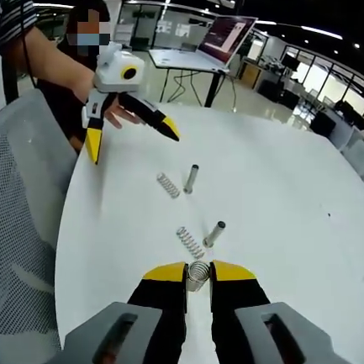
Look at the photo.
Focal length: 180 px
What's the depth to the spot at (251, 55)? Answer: 415.7cm
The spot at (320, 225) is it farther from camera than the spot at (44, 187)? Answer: yes
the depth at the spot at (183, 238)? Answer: 25.0cm
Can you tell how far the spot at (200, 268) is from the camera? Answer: 11.6cm
